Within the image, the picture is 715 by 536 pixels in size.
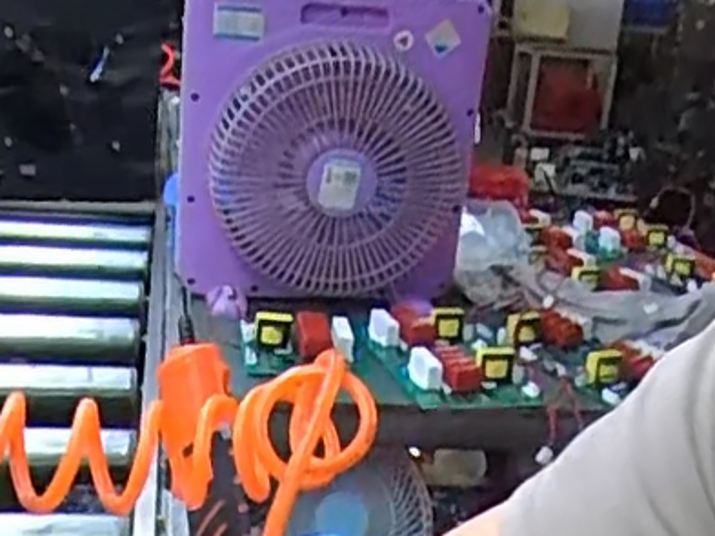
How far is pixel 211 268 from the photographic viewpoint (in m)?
1.097

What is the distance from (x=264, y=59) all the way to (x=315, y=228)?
0.177 m

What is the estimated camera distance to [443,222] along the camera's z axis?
113.4 cm

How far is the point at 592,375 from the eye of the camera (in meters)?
0.982

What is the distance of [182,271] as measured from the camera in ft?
3.806

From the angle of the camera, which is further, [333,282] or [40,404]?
[333,282]

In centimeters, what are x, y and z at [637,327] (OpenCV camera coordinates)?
(28.6, 6.2, 108.4)

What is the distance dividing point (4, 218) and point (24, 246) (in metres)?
0.124

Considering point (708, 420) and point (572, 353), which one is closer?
point (708, 420)

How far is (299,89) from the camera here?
3.370 feet

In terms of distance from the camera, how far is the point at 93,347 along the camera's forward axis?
1172 millimetres

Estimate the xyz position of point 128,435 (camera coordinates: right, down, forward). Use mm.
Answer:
(-197, 144, 899)

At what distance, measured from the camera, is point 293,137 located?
1.040 meters

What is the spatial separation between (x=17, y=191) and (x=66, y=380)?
60.7 centimetres

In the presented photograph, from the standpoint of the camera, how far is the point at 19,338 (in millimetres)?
1138

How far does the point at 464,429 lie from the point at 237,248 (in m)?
0.301

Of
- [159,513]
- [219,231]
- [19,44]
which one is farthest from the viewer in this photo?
[19,44]

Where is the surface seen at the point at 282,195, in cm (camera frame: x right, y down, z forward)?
(-7.5, -7.3, 106.5)

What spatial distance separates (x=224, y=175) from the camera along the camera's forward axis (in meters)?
1.038

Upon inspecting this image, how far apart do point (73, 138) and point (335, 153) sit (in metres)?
0.716

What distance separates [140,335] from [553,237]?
24.78 inches

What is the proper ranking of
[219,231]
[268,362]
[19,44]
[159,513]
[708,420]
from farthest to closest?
[19,44] → [219,231] → [268,362] → [159,513] → [708,420]

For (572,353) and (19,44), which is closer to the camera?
(572,353)
